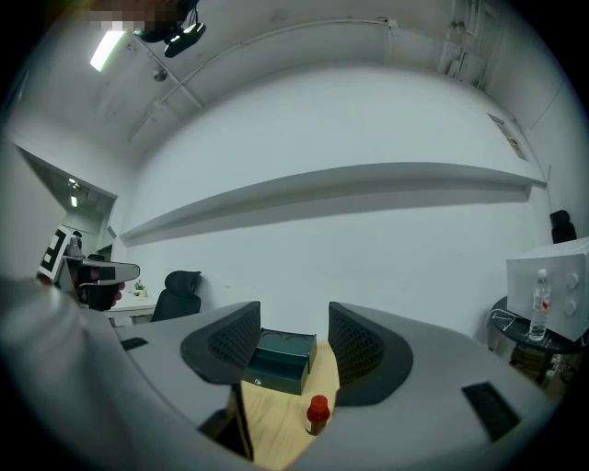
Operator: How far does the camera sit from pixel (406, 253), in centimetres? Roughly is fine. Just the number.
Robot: 54
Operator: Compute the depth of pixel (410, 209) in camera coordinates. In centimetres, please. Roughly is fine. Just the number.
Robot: 57
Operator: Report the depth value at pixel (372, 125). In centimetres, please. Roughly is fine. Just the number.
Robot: 55
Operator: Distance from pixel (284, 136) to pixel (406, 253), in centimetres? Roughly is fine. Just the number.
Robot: 86
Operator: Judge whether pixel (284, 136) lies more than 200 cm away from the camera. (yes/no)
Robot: no
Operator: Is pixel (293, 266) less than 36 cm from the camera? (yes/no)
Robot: no
